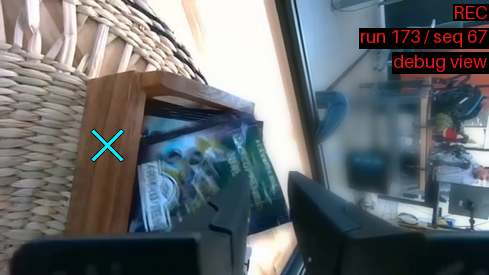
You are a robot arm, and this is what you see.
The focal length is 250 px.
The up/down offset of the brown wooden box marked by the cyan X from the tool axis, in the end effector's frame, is 12 mm up.
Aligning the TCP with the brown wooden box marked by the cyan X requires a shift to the left.
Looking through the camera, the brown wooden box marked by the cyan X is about 115 mm away.
